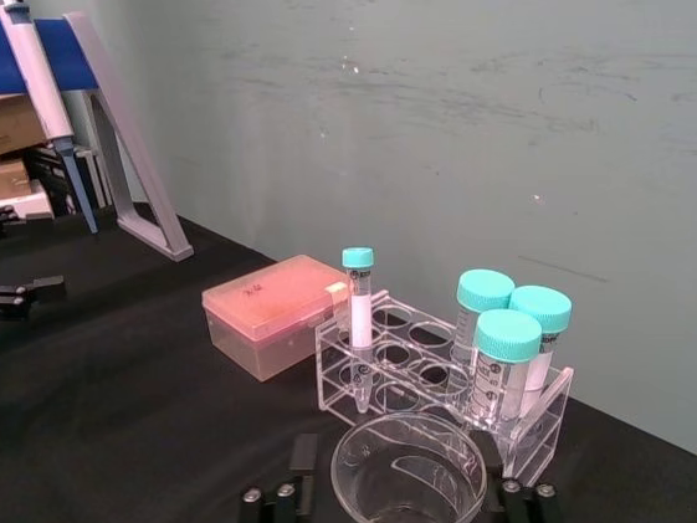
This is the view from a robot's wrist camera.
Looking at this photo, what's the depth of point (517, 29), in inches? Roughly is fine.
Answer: 23
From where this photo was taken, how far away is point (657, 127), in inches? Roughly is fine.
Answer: 21
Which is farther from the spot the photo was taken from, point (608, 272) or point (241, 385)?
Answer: point (608, 272)
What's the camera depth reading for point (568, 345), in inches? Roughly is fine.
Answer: 27
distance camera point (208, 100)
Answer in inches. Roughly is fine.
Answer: 43
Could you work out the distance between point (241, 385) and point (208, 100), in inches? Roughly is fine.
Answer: 34
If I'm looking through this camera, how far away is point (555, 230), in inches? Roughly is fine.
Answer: 25
